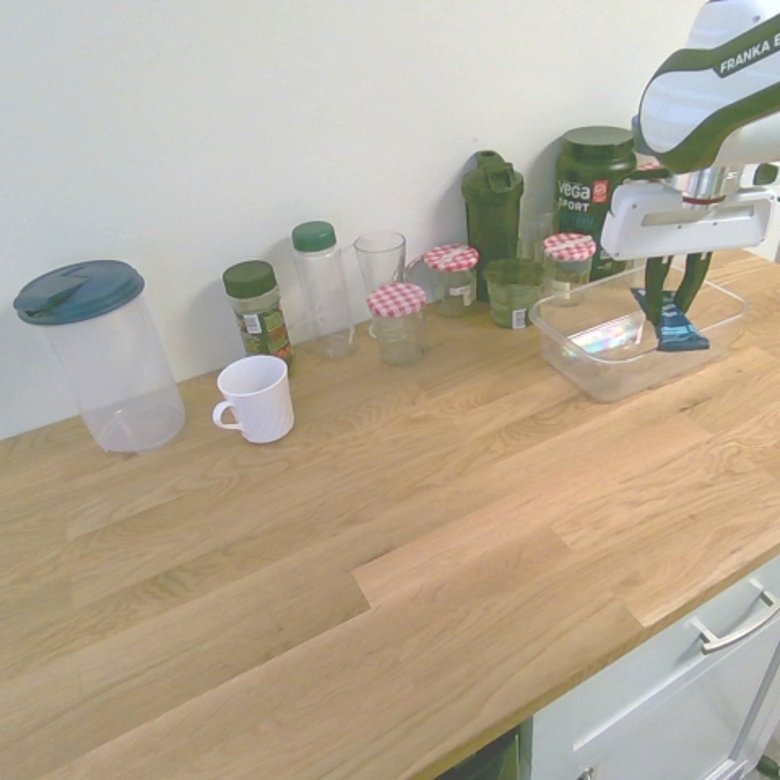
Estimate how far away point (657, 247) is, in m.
0.719
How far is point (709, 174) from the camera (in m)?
0.655
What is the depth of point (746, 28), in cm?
57.6
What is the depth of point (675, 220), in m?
0.707
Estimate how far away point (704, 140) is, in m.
0.519
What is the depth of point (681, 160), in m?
0.546
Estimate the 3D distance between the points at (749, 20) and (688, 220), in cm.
19.8
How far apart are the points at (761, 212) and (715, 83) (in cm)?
27.5
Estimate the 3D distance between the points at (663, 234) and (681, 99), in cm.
20.8
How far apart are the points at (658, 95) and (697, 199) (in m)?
0.177
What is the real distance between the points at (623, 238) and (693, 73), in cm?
21.0
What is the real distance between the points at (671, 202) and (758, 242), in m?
0.137
